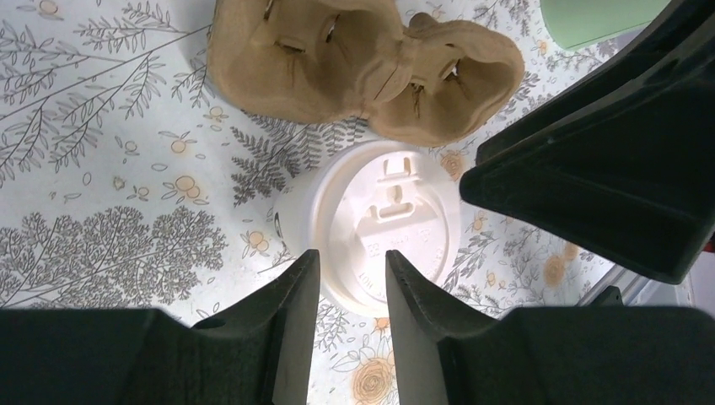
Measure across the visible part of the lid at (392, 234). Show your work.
Actual size: about 8.3 cm
Edges: (370, 316), (416, 151)
Size in the image = sqrt((416 - 370)^2 + (316 - 151)^2) = 171 px
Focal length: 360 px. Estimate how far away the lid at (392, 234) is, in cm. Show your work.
Distance = focal length * actual size / size in the image = 360 * 8.3 / 171 = 17.5 cm
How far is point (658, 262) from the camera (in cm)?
12.2
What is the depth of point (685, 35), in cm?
12.3
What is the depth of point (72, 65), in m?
0.206
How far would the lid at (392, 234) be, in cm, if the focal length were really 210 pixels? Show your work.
Distance = focal length * actual size / size in the image = 210 * 8.3 / 171 = 10.2 cm
